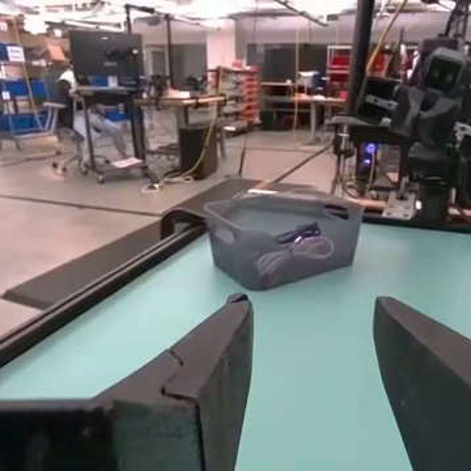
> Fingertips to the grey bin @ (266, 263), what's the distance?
approximately 0.428 meters
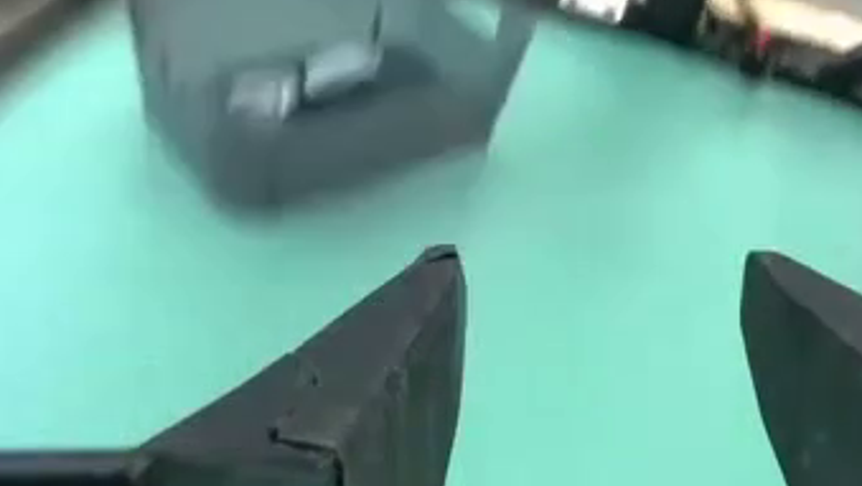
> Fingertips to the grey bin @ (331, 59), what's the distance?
approximately 0.432 meters
